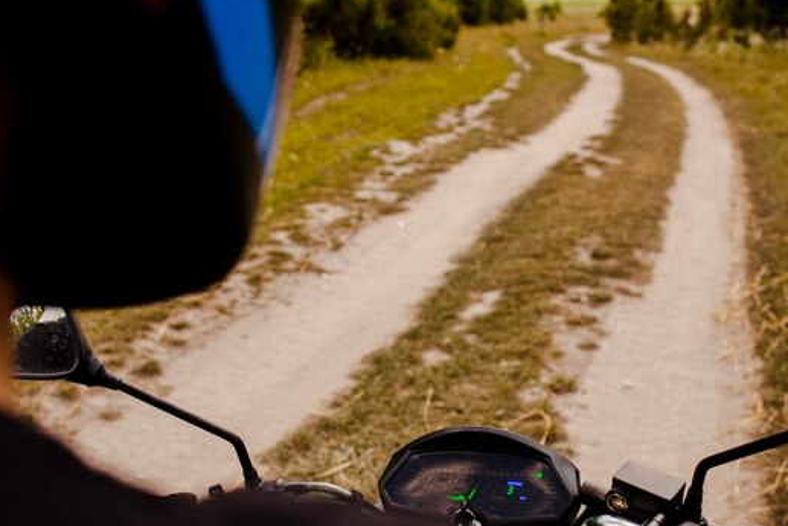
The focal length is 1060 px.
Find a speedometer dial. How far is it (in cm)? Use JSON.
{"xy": [480, 477], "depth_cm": 81.3}
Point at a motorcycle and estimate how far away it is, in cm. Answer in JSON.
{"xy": [643, 500], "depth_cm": 79.7}
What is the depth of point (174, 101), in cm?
42.6
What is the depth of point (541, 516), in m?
0.786
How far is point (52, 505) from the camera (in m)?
0.349
